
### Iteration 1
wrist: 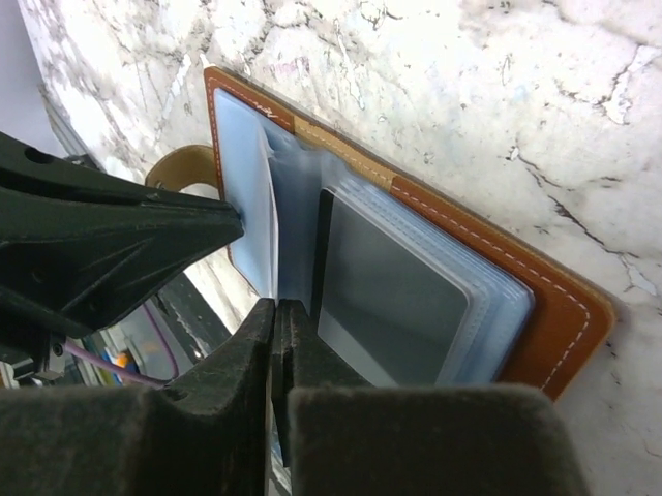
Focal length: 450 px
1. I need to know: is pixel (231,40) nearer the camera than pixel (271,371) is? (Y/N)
N
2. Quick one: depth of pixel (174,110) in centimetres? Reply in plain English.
Roughly 23.2 centimeters from the viewpoint.

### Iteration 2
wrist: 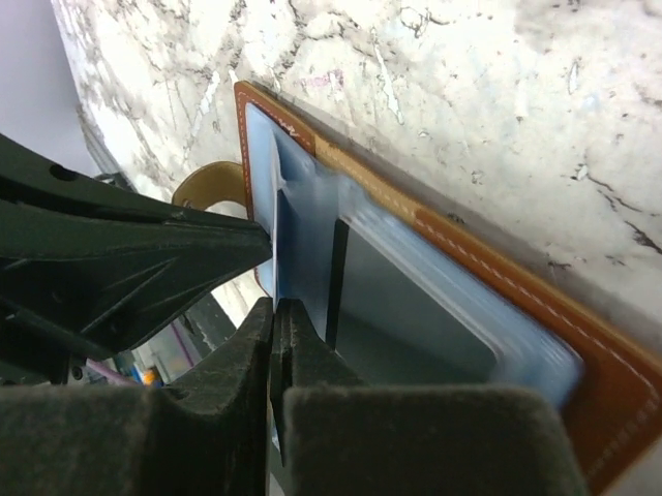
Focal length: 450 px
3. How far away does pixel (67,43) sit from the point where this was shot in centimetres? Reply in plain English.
50.4 centimeters from the camera.
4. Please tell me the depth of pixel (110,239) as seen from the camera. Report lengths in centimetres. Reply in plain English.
The camera is 14.7 centimeters from pixel (110,239).
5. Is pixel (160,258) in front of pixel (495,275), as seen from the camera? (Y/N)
N
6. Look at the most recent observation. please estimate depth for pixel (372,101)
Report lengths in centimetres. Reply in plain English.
Looks like 11.9 centimeters.
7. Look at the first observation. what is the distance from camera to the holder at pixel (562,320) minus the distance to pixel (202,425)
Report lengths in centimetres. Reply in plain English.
About 5.2 centimeters further away.

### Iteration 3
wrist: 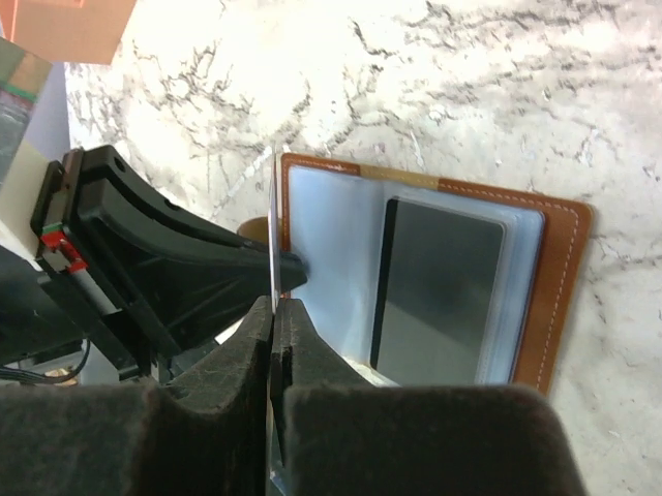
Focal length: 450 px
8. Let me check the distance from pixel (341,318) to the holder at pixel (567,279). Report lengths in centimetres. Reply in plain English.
Around 11.1 centimeters, point to point.
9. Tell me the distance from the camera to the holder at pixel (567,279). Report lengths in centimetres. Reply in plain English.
I'd estimate 16.0 centimeters.
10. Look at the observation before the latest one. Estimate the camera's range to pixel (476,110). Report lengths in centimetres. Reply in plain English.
9.5 centimeters, roughly.
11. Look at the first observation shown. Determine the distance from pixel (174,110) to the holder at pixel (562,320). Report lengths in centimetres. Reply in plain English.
Approximately 20.8 centimeters.
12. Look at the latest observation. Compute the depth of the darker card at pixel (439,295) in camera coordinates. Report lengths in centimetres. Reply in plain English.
Around 18.9 centimeters.
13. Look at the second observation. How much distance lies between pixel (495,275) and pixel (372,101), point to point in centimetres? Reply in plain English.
About 5.5 centimeters apart.
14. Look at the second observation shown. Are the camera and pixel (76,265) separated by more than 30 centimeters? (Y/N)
N
